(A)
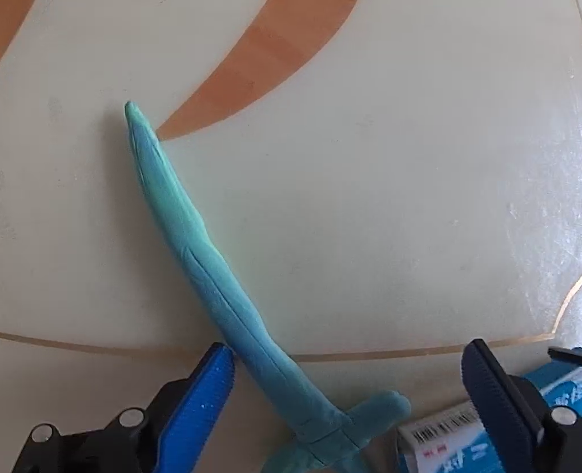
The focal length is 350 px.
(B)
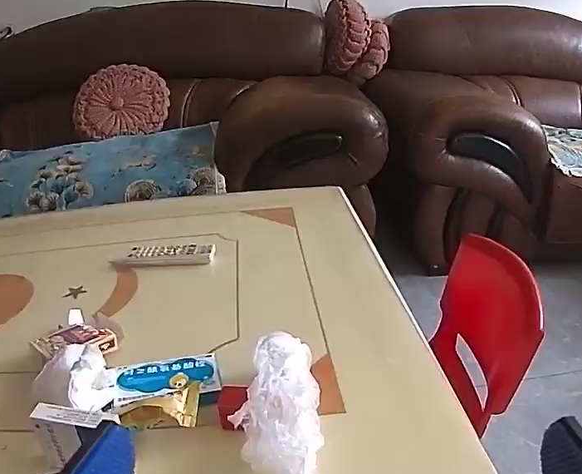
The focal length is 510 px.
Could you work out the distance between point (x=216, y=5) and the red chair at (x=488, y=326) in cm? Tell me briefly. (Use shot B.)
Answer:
174.9 cm or so.
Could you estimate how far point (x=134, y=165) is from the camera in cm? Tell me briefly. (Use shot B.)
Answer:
The depth is 148.6 cm.
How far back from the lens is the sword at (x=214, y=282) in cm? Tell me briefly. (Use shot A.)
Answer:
11.5 cm, roughly.
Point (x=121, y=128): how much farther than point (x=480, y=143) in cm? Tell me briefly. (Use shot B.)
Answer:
About 27.3 cm further away.
